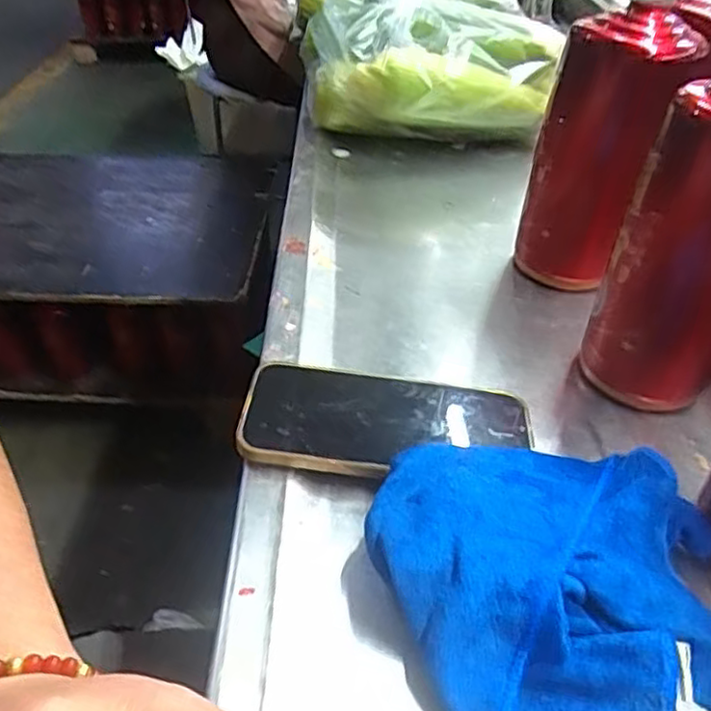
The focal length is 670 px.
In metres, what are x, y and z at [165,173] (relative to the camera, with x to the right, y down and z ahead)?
(-0.394, -0.371, 1.413)

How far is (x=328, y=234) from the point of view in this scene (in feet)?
1.826

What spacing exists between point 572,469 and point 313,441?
13.3cm

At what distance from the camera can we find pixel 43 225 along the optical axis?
1.267 m

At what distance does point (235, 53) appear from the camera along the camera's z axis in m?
1.501

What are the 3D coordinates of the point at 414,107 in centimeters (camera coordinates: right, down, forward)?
(5.5, -23.1, 65.7)

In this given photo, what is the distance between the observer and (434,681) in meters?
0.257

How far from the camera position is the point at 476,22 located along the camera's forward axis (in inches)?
26.13

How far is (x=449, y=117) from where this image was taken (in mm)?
675

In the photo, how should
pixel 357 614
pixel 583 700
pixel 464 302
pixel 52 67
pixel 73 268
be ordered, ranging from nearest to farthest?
pixel 583 700
pixel 357 614
pixel 464 302
pixel 73 268
pixel 52 67

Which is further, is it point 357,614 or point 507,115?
point 507,115

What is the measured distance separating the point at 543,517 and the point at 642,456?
0.075 metres

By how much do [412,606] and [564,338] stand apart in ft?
0.836

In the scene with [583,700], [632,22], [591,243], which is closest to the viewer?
[583,700]

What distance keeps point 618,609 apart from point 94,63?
274.4 cm

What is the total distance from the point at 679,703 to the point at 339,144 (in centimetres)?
58.3

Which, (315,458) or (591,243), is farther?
(591,243)

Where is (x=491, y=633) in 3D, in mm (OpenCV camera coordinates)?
(54, 110, 261)

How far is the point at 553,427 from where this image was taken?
15.82 inches

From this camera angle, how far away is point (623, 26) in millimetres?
423

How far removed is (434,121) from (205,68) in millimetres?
1117

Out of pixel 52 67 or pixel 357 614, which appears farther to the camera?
pixel 52 67

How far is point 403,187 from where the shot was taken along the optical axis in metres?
0.662
